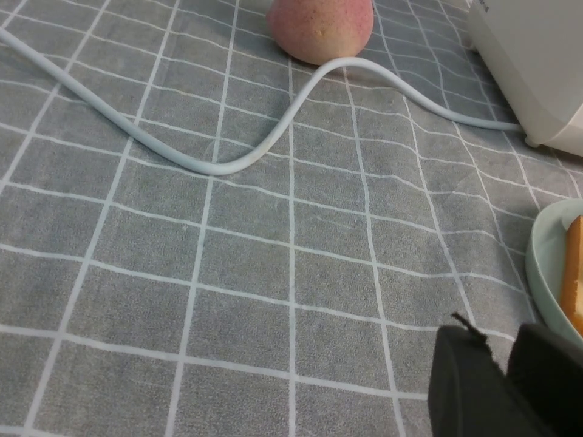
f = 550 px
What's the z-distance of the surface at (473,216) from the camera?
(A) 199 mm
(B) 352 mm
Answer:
(B)
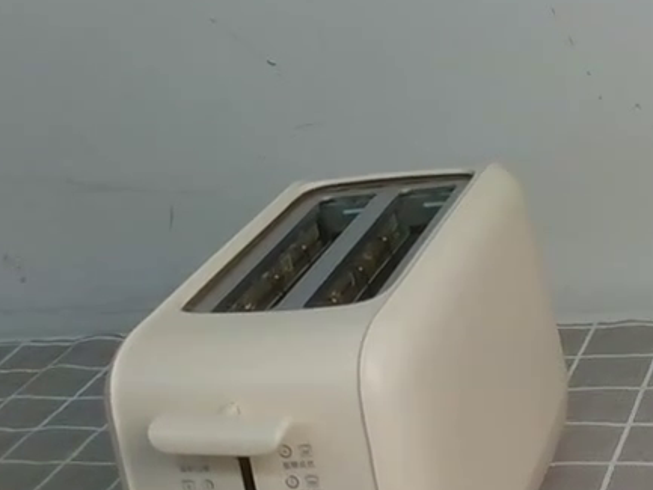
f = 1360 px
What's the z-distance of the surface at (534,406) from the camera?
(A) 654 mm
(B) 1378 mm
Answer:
(A)
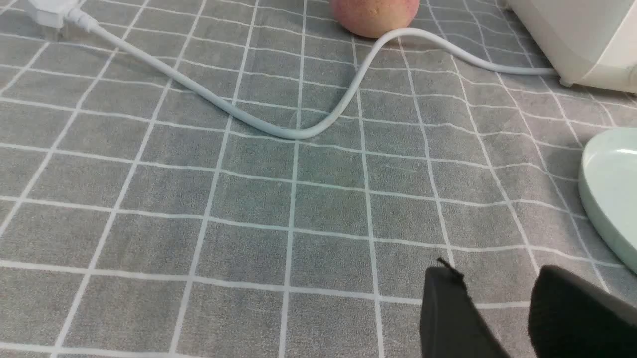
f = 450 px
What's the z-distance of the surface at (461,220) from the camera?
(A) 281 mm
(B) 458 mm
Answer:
(A)
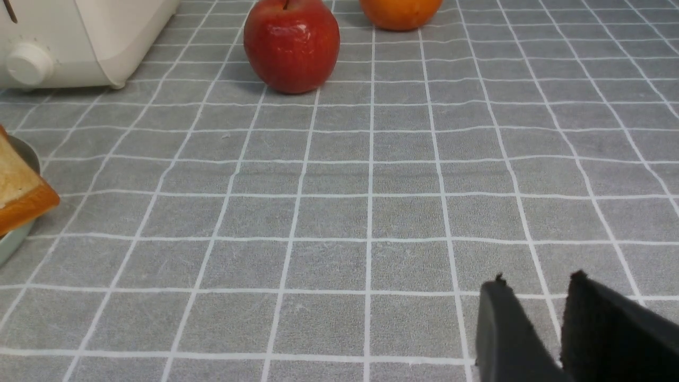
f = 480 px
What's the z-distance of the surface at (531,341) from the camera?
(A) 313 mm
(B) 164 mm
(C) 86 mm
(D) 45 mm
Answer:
(C)
